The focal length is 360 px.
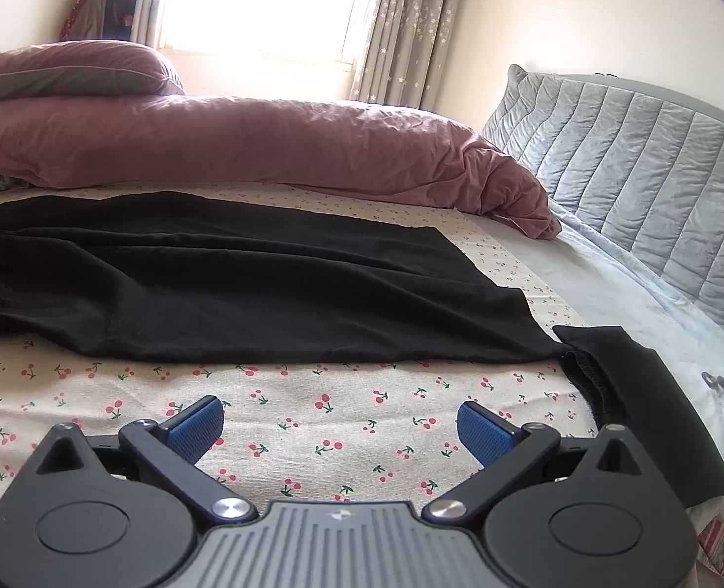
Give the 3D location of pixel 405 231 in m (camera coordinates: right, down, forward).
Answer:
(0.075, -0.108, 0.628)

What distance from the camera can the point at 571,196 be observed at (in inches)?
45.07

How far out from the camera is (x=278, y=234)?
0.500 m

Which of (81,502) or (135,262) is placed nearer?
(81,502)

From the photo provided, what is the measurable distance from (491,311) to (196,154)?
558mm

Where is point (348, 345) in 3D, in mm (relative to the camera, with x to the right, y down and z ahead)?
(-11, 44, 312)

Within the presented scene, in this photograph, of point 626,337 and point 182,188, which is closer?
point 626,337

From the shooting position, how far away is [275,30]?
6.652 ft

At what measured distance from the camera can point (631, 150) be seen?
3.001 feet

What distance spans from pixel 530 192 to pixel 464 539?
38.40 inches

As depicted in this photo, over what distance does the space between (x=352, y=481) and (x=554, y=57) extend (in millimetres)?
1957

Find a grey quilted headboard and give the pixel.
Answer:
[647, 168]

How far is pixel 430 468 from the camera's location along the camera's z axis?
227mm

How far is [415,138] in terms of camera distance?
2.614ft

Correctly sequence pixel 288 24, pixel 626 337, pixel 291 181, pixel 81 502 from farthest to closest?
pixel 288 24 > pixel 291 181 > pixel 626 337 > pixel 81 502

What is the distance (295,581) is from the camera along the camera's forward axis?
0.038 metres

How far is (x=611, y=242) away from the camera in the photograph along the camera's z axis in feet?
3.139

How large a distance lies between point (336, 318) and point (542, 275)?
0.477 m
